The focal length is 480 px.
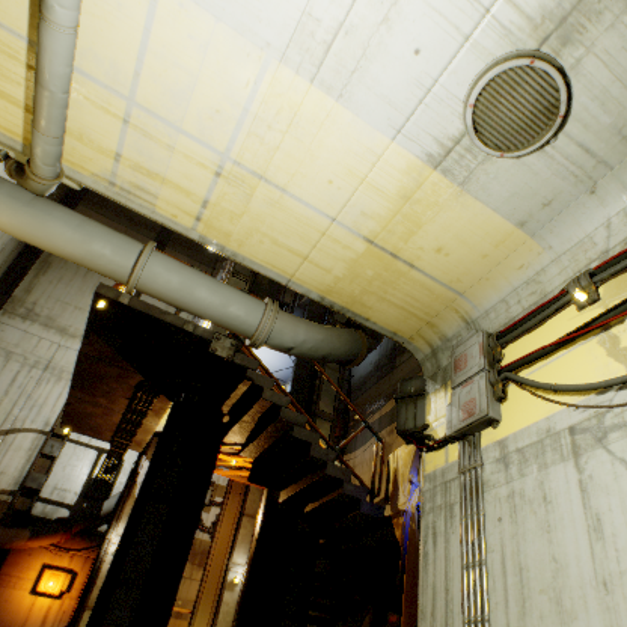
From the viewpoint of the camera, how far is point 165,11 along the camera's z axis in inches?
161

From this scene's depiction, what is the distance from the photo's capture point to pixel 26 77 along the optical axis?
15.4ft

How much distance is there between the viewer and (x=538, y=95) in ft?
12.7

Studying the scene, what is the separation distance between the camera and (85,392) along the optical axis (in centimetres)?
1095

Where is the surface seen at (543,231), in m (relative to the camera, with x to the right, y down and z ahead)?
(2.33, -0.81, 4.77)

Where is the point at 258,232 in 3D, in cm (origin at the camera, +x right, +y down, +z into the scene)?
(-56, -84, 547)

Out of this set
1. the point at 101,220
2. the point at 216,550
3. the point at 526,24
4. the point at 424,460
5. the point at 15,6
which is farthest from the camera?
the point at 101,220

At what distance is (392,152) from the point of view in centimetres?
452

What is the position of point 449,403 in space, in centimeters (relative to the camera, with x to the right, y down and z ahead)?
(155, 103, 522)

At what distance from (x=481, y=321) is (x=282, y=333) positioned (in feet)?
7.83

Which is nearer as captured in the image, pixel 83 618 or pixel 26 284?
pixel 83 618

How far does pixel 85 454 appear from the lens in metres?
15.1

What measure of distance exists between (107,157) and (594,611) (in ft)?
18.6

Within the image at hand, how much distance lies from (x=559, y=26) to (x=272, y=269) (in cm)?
355

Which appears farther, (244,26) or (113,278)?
(113,278)

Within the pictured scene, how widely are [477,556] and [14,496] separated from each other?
14.0 m

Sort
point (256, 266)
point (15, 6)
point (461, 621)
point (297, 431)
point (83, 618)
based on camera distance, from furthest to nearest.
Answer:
point (83, 618) → point (297, 431) → point (256, 266) → point (15, 6) → point (461, 621)

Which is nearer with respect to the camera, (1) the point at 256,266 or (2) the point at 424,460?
(2) the point at 424,460

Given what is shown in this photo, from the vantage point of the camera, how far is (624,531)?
9.76 ft

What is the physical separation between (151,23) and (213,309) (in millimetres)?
2683

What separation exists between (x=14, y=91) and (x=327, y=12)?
2902 millimetres

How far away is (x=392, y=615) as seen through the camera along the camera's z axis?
919 centimetres

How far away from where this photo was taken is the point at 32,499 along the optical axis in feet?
45.4
